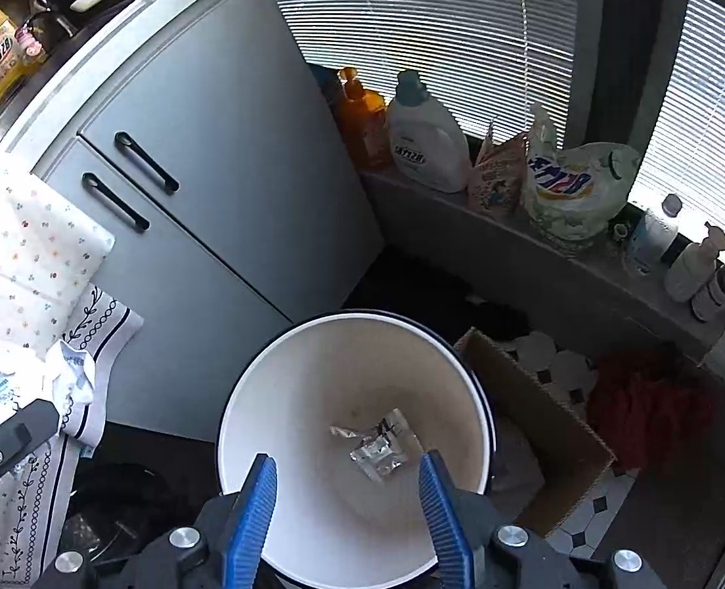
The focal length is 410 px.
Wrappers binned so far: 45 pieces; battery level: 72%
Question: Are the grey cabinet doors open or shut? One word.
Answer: Shut

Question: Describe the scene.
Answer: A gripper with blue fingers is held over a round white container with a crumpled shiny wrapper inside. Grey cabinets with black handles stand on the left, and bottles and bags line a ledge by windows with blinds. Patterned cloths hang at the left edge.

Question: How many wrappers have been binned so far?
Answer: So far, 45 wrappers have been binned.

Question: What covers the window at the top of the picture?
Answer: Horizontal blinds

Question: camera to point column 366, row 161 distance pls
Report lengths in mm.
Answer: 813

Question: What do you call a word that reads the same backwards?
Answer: A palindrome

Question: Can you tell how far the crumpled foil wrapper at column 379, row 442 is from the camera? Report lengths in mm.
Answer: 490

